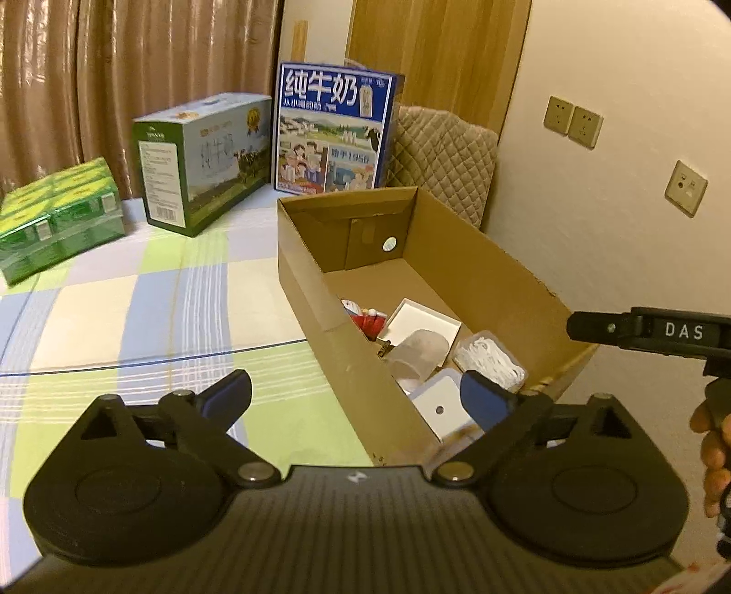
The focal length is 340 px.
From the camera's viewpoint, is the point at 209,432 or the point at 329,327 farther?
the point at 329,327

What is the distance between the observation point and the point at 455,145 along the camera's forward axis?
0.773 meters

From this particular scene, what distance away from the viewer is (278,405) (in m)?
0.330

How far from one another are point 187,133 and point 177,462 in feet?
1.664

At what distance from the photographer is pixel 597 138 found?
1.946 feet

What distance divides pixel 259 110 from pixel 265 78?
0.847m

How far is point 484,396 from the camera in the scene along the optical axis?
0.364 feet

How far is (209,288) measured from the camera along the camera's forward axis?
1.467 feet

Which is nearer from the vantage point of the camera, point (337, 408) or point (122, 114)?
point (337, 408)

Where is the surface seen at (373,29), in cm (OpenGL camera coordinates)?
(3.4, 55.4, -56.9)

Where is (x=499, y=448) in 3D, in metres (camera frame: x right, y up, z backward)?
(0.032, -0.035, -0.066)

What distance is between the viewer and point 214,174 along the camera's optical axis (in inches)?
21.04

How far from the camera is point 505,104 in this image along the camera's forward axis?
31.61 inches

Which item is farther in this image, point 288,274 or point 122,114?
point 122,114

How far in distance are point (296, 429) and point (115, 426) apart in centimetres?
26.7

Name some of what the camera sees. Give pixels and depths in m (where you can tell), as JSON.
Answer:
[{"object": "green-and-white milk carton box", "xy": [201, 156], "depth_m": 0.480}, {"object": "open cardboard box", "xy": [494, 283], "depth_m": 0.392}, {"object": "green multipack", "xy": [57, 215]}, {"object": "desk", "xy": [137, 311], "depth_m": 0.392}, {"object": "shallow white tray", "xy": [423, 322], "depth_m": 0.446}, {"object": "clear plastic cup", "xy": [418, 354]}]

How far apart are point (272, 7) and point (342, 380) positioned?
1.450m

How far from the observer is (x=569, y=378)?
26.4 centimetres
